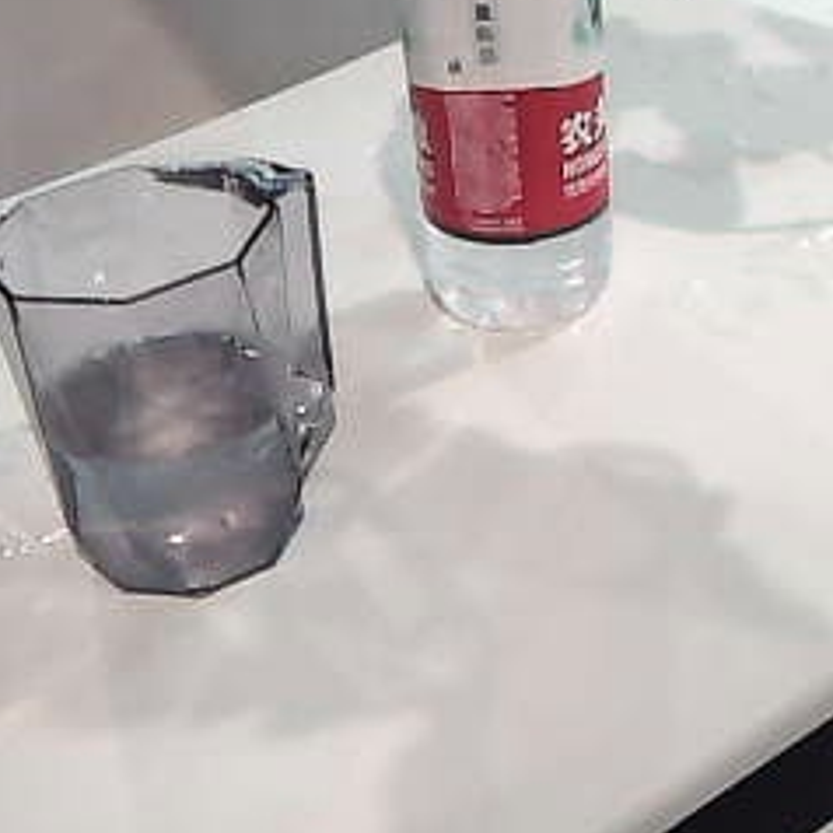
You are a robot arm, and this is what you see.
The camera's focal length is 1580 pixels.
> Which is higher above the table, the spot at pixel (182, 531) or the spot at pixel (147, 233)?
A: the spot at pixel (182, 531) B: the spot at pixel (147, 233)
B
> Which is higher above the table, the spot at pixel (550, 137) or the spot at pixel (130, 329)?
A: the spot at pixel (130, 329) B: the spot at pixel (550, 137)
A
